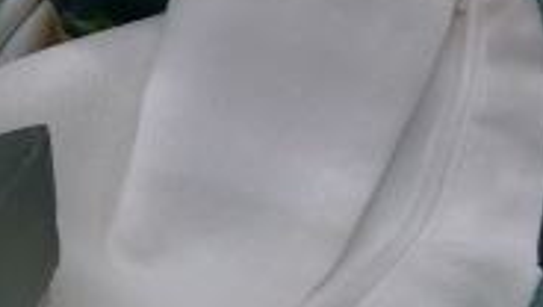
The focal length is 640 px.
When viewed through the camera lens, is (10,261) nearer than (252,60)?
Yes

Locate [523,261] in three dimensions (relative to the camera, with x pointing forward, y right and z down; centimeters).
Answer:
(13.1, 5.0, 2.1)

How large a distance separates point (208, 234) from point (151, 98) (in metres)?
0.035

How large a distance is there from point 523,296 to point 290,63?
2.76 inches

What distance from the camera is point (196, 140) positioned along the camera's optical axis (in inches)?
5.78

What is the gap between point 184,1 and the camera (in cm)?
15.7

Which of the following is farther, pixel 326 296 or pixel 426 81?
pixel 426 81

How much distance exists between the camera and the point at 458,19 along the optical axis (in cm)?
16.7

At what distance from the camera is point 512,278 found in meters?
0.129

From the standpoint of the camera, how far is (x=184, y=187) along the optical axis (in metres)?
0.145

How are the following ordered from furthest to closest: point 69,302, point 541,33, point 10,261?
1. point 541,33
2. point 69,302
3. point 10,261

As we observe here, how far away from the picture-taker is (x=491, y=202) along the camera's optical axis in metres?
0.142

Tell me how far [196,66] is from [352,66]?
0.038 meters

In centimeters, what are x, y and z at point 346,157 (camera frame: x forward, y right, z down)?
(15.1, 1.7, 0.1)

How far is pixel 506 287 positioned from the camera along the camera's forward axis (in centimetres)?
12.9

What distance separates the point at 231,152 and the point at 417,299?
0.167ft

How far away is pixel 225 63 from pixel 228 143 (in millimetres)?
19

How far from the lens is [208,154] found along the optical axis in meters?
0.146

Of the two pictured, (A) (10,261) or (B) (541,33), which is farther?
(B) (541,33)

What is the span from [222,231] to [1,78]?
0.205 ft

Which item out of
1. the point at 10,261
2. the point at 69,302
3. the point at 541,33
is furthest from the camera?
the point at 541,33

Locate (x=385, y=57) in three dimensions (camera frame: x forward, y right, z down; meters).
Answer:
(0.158, 0.028, -0.024)

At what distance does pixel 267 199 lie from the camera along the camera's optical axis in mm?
146
